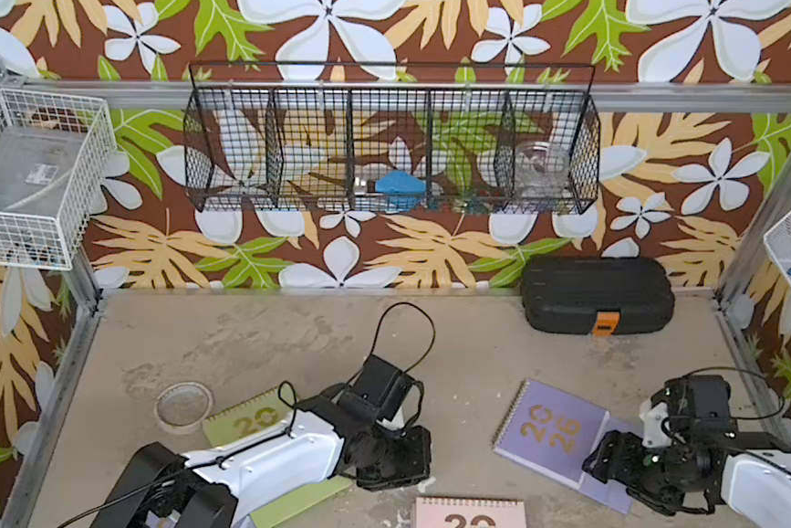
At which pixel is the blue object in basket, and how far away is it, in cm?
(401, 189), 96.2 cm
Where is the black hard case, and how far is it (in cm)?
(559, 295), 115.2 cm
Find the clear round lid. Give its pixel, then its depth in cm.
(182, 405), 108.4 cm
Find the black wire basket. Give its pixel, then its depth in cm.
(296, 138), 99.8 cm
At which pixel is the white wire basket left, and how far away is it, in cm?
(18, 178), 87.1 cm
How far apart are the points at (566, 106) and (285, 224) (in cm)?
49.8
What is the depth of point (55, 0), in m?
0.87
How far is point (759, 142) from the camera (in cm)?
103.2
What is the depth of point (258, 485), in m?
0.56
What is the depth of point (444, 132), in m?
0.98
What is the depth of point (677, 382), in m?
0.76
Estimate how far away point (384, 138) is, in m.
0.99
